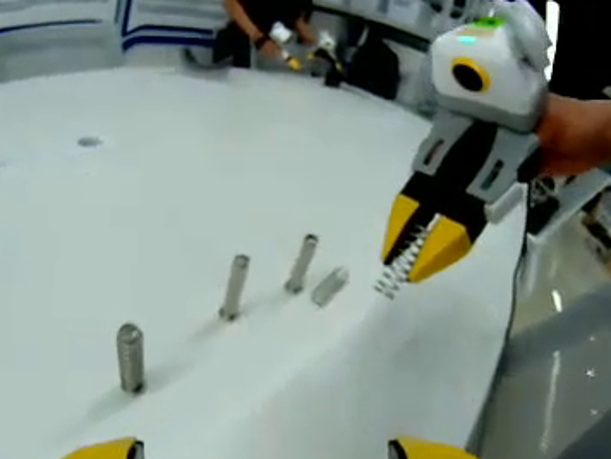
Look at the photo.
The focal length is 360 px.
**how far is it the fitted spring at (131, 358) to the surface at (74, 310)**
The real-world distance between the fitted spring at (131, 358) and the surface at (74, 310) is approximately 9.6 cm.

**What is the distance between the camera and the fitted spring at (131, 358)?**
The fitted spring at (131, 358) appears at a camera distance of 17.8 cm.

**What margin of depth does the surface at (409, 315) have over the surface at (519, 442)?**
How much farther the surface at (409, 315) is than the surface at (519, 442) from the camera: 10.8 cm.

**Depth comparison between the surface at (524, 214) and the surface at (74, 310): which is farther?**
As for the surface at (524, 214) and the surface at (74, 310), the farther away is the surface at (524, 214).

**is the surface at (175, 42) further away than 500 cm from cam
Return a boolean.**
False

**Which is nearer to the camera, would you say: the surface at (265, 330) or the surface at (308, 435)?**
Comparing how far the surface at (265, 330) and the surface at (308, 435) are from the camera, the nearer is the surface at (308, 435).

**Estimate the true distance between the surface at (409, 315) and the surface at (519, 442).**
The surface at (409, 315) and the surface at (519, 442) sit about 17.5 cm from each other.

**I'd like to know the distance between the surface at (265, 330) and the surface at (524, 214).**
The real-world distance between the surface at (265, 330) and the surface at (524, 214) is approximately 91.5 cm.

